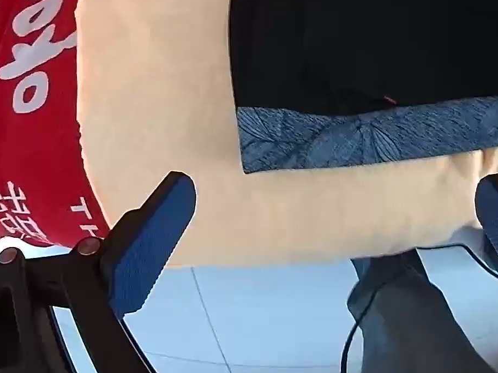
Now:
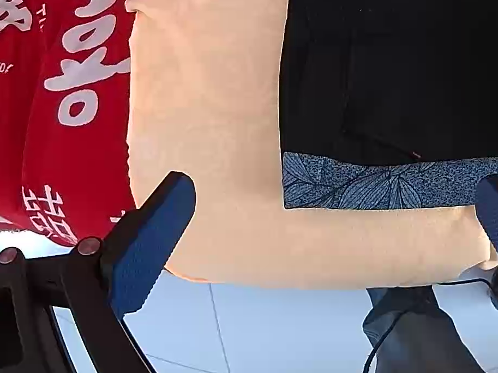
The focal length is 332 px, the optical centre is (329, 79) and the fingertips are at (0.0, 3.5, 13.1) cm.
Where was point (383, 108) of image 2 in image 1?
[346, 51]
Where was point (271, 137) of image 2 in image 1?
[225, 97]
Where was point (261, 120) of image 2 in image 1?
[213, 81]
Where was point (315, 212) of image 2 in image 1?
[279, 174]
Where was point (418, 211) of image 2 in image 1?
[397, 165]
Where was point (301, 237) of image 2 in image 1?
[267, 205]
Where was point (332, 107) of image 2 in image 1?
[289, 56]
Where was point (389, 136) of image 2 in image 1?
[355, 84]
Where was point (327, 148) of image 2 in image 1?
[287, 102]
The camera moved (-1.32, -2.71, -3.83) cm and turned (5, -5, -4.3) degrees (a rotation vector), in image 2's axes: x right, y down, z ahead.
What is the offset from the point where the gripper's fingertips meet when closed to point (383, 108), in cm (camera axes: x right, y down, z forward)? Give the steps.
Match in image 1: (346, 51)
Lens distortion: small
With the camera's turn undone = (346, 51) rotated by (-5, 5, 4.3) degrees = (376, 82)
Disparity in y = 82 − 108 = -26 px
Pixels from centre = 82 − 79 = 3 px
Depth = (focal length × move down − pixels from centre × move ahead) ÷ disparity = (332 × (-2.71) − 3 × (-3.83)) ÷ (-26) = (-899.72 − (-11.49)) ÷ (-26) = -888.23 ÷ (-26) = 34.2 cm
Right of the camera = (x − centre x) × depth ÷ focal length = (383 − 329) × 34.2 ÷ 332 = 5.6 cm
Down from the camera = (y − centre y) × depth ÷ focal length = (108 − 79) × 34.2 ÷ 332 = 3.0 cm
From the fingertips = (right, down, depth) − fingertips = (5.6, 3.0, 34.2) − (0.0, 3.5, 13.1) = (5.6, -0.5, 21.1) cm
Between the fingers? no
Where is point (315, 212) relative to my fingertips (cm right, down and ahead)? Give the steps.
Match in image 1: (279, 174)
Lens distortion: small
With the camera's turn undone = (279, 174) rotated by (-5, 5, 4.3) degrees = (299, 202)
Disparity in x = 299 − 315 = -16 px
Pixels from centre = 299 − 329 = -30 px
Depth = (focal length × move right − pixels from centre × move ahead) ÷ disparity = (332 × (-1.32) − (-30) × (-3.83)) ÷ (-16) = (-438.24 − 114.9) ÷ (-16) = -553.14 ÷ (-16) = 34.6 cm
Right of the camera ≈ -1.7 cm
Down from the camera ≈ 14.7 cm
From the fingertips = (right, down, depth) − fingertips = (-1.7, 14.7, 34.6) − (0.0, 3.5, 13.1) = (-1.7, 11.2, 21.5) cm
Between the fingers? no
